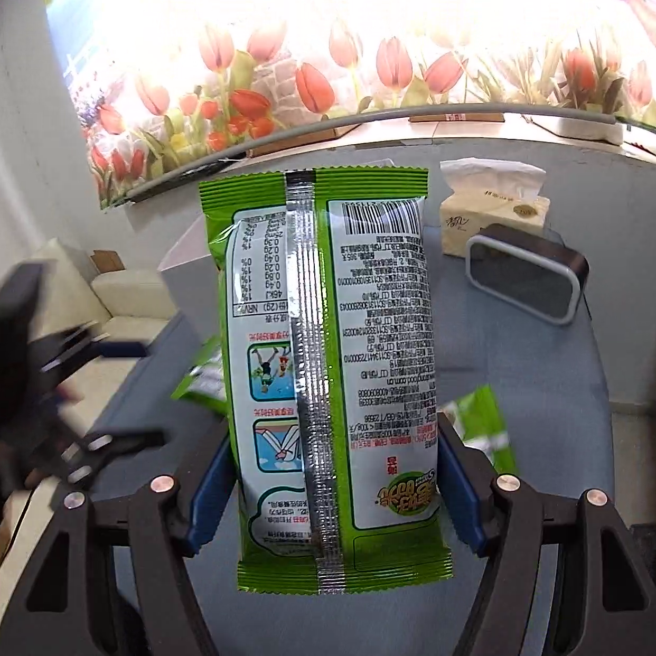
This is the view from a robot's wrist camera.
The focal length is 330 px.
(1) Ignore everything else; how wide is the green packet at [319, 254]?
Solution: 61 millimeters
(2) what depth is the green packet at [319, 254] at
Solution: 93 millimeters
